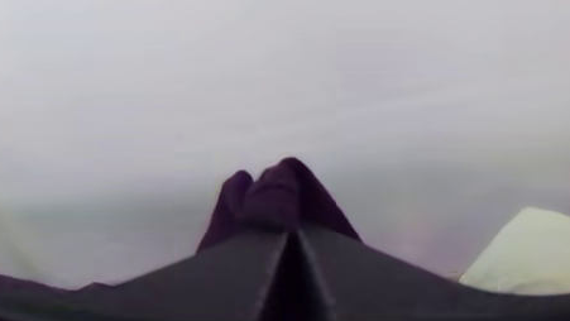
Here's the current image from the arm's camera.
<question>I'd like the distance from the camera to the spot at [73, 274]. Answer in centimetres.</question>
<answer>78.3</answer>
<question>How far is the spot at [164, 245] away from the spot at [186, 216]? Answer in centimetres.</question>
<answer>8.6</answer>
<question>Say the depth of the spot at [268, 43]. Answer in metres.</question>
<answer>0.478</answer>
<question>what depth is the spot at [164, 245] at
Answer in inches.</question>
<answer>27.2</answer>
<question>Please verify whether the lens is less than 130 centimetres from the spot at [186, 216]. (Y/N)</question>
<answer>Y.</answer>
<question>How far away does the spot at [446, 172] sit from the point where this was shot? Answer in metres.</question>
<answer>0.558</answer>
